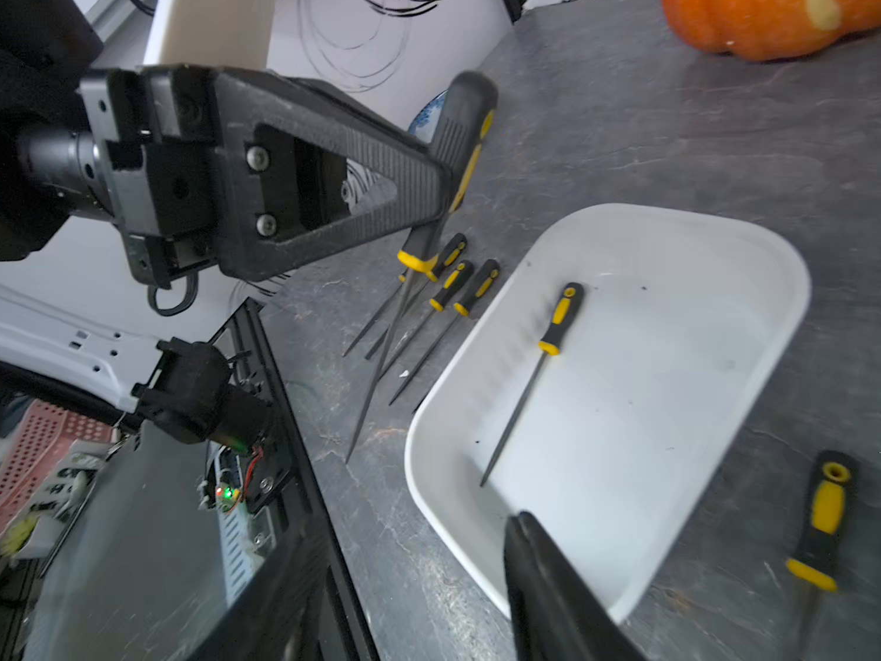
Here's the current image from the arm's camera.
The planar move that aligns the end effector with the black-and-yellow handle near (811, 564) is 18.5 centimeters right and 9.5 centimeters down.
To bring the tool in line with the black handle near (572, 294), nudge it right.
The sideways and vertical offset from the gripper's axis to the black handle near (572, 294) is 12.8 centimeters right and 4.9 centimeters down.
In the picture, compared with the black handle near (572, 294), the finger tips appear lower.
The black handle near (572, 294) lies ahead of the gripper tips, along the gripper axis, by 23.3 centimeters.
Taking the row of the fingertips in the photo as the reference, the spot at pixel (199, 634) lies below it.
